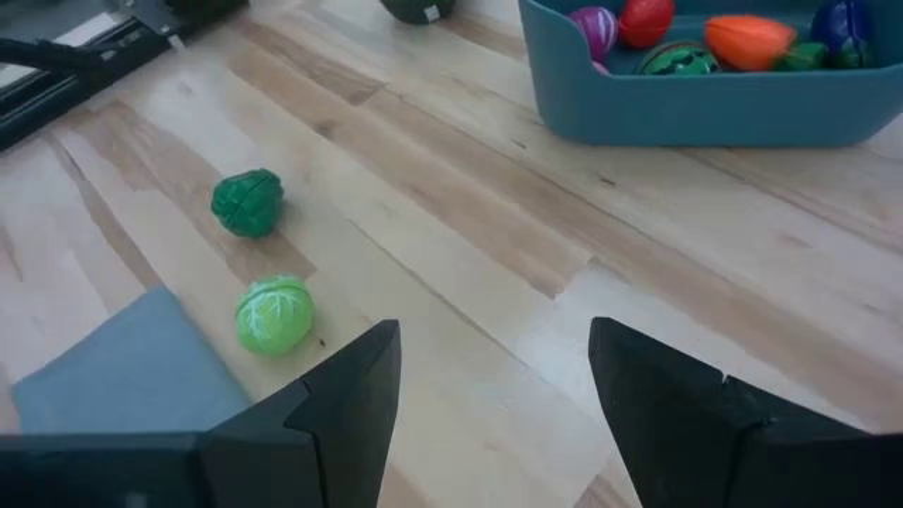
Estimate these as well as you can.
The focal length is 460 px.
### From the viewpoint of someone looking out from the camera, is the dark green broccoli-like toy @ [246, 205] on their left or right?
left

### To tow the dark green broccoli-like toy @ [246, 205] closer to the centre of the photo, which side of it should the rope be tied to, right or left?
right

